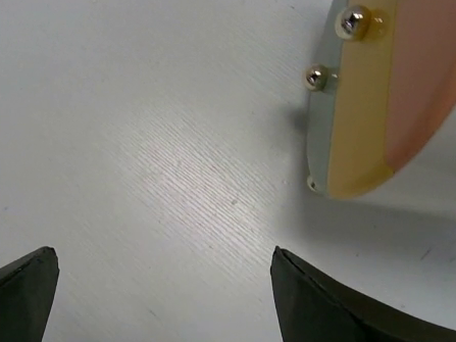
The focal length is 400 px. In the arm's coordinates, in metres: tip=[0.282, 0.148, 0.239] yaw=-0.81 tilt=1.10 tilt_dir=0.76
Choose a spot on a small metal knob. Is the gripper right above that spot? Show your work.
Small metal knob: pixel (354, 18)
Where the gripper would land: (172, 281)
Error right in the picture ≈ 0.119 m
Error up in the picture ≈ 0.163 m
Picture right, in the arm's axes = (cos(yaw), sin(yaw)) = (cos(-0.81), sin(-0.81)) = (0.689, -0.724)
Picture up, in the arm's axes = (-sin(yaw), cos(yaw)) = (0.724, 0.689)
Move = error right · picture right + error up · picture up = 0.119 · (0.689, -0.724) + 0.163 · (0.724, 0.689) = (0.200, 0.026) m
New position = tip + move = (0.282, 0.148) + (0.200, 0.026) = (0.482, 0.174) m
Length of the move = √(0.200² + 0.026²) = 0.202 m
Lined up (within 0.02 m)? 0.202 ≥ 0.02, so no
